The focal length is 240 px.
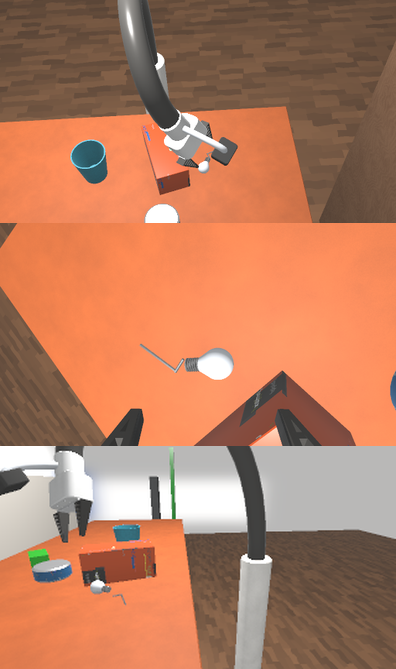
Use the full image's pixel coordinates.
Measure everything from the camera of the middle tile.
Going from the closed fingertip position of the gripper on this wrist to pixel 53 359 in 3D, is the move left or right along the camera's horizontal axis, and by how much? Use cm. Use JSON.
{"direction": "left", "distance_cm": 19.7}

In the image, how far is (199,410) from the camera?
0.869ft

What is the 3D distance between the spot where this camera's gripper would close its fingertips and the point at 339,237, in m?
0.167

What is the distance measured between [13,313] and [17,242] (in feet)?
5.184

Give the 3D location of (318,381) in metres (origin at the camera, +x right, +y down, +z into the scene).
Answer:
(0.108, 0.043, 0.216)

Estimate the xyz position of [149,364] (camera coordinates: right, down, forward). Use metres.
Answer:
(-0.055, 0.033, 0.271)

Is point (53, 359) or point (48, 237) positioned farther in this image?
point (53, 359)

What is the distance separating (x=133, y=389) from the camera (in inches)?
11.34

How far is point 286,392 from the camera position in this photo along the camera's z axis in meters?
0.189

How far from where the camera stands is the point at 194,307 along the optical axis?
236 mm

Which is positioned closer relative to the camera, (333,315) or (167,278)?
(333,315)

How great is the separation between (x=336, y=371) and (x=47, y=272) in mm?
326

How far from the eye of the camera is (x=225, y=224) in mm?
207

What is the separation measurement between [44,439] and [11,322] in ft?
2.864

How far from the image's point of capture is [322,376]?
214 mm

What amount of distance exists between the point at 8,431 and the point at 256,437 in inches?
95.36

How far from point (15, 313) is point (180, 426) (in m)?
1.708

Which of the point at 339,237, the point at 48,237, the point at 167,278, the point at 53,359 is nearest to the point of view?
the point at 339,237

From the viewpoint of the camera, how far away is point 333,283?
19.3 cm

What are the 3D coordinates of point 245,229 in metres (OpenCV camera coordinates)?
(0.040, -0.089, 0.203)

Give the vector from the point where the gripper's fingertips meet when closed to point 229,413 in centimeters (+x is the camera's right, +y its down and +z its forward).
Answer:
(2.8, 4.5, 14.0)

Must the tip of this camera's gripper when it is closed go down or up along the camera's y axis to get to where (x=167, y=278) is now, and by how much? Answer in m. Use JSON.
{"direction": "up", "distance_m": 0.093}

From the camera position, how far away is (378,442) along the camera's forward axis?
21.3 cm

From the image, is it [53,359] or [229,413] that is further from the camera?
[53,359]

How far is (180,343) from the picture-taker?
0.824 feet

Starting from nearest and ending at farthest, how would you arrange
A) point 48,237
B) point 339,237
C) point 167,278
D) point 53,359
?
1. point 339,237
2. point 167,278
3. point 48,237
4. point 53,359

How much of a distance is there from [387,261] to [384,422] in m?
0.134
